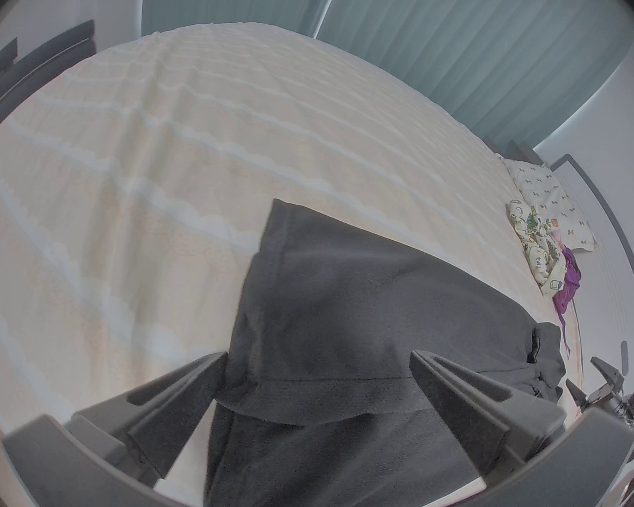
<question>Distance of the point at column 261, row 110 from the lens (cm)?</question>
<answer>19.9 centimeters</answer>
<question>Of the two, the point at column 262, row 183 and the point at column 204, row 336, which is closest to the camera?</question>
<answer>The point at column 204, row 336</answer>
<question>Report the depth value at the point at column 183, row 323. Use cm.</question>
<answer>8.9 centimeters</answer>
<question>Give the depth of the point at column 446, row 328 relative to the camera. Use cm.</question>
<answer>14.2 centimeters</answer>
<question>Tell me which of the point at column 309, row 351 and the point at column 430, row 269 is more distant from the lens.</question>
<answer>The point at column 430, row 269</answer>
